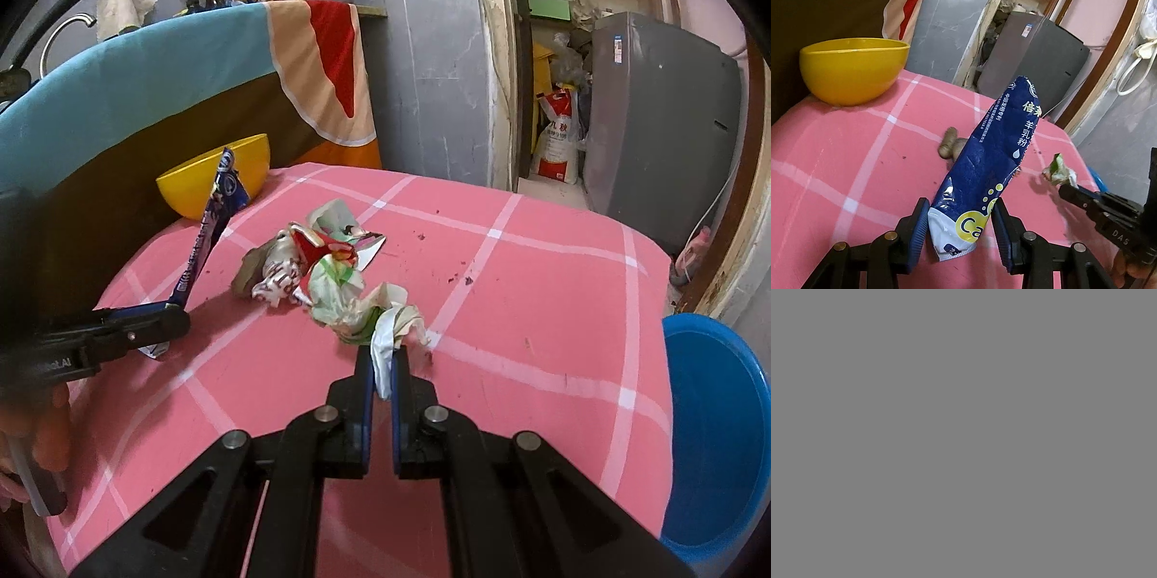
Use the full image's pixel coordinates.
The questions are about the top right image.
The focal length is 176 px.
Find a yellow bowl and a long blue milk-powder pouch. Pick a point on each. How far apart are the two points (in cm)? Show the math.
Yellow bowl: pixel (853, 69), depth: about 12.1 cm
Long blue milk-powder pouch: pixel (992, 154), depth: about 12.3 cm
Gap across the image: about 13.9 cm
Depth gap = 12.3 - 12.1 = 0.2 cm
Total distance = sqrt(gap across the image^2 + depth gap^2) = sqrt(13.9^2 + 0.2^2) = 13.9 cm
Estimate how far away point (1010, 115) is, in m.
0.127
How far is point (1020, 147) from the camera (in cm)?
11.9
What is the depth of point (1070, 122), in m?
0.862
